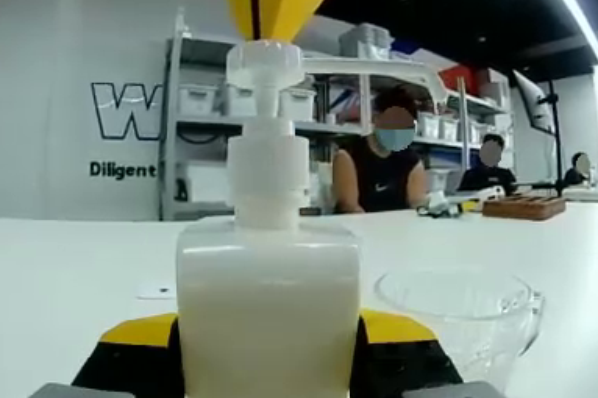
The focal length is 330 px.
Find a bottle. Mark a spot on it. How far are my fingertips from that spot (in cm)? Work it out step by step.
Where the fingertips would meet: pixel (258, 299), depth ~ 12.4 cm
Bottle: pixel (266, 280), depth ~ 8.9 cm
Forward = object depth - fingertip depth = 8.9 - 12.4 = -3.5 cm
Right of the fingertips ~ 0.3 cm
Down from the fingertips ~ -2.0 cm
Total distance = sqrt(forward**2 + right**2 + down**2) = sqrt((-3.5)**2 + 0.3**2 + (-2.0)**2) = 4.0 cm
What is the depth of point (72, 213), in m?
2.236
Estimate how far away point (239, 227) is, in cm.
11.0
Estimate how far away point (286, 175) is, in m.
0.111
